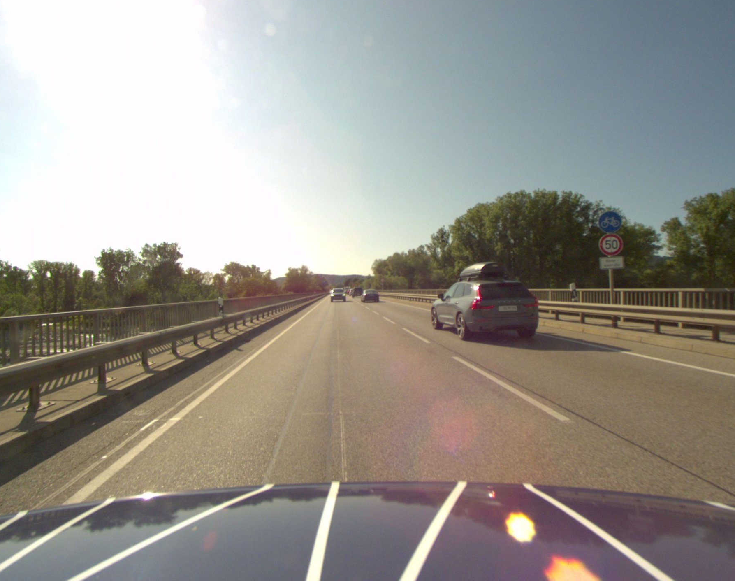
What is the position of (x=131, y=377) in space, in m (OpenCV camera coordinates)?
(-4.32, 1.59, 6.43)

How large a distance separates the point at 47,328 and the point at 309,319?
49.6 ft

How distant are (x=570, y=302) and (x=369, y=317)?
30.6ft

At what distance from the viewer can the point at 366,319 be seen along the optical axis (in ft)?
61.9

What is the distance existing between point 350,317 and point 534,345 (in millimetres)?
11683

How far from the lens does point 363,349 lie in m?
9.82

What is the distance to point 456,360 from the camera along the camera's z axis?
26.9 feet

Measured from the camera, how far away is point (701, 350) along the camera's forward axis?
308 inches

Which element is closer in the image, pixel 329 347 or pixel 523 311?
pixel 523 311

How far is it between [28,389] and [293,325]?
13.5m

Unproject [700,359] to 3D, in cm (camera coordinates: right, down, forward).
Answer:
(616, 128, 756)

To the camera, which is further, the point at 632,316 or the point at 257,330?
the point at 257,330

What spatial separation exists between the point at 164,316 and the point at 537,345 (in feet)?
32.6

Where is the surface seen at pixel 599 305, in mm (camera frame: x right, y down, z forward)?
(7419, 491, 12817)

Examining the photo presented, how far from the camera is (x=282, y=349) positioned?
33.9 feet

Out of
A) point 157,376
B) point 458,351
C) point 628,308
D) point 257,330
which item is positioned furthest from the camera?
point 257,330

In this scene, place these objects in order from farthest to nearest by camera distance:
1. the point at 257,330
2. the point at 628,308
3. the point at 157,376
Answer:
1. the point at 257,330
2. the point at 628,308
3. the point at 157,376

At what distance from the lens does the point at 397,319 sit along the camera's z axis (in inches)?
715

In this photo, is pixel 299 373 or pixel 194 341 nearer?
pixel 299 373

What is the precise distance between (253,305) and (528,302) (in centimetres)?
1583

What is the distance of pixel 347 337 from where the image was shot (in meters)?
12.3

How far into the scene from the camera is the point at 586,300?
540 inches

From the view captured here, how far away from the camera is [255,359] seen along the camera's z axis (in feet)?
29.4
